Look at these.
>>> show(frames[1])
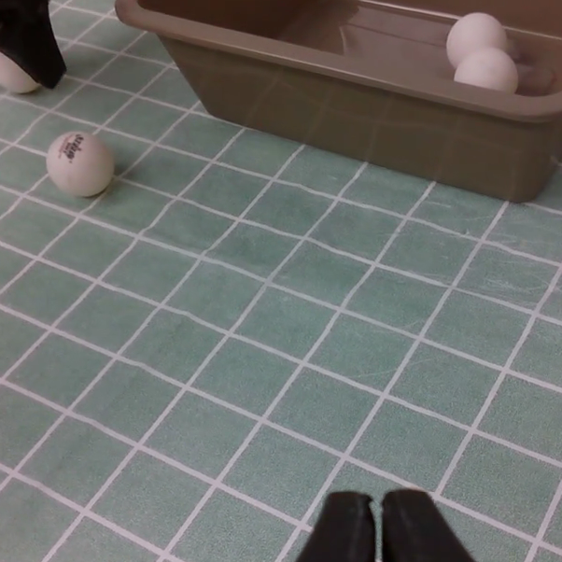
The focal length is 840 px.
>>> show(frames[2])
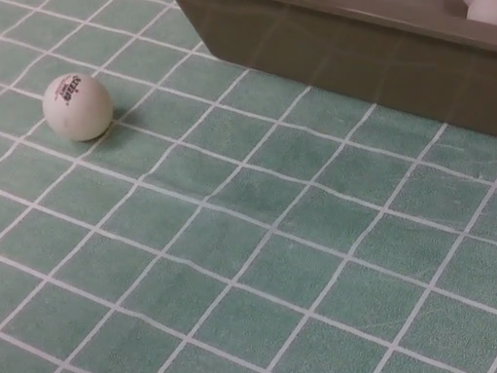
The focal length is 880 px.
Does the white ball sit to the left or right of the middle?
Left.

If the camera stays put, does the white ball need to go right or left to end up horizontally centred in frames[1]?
Right.

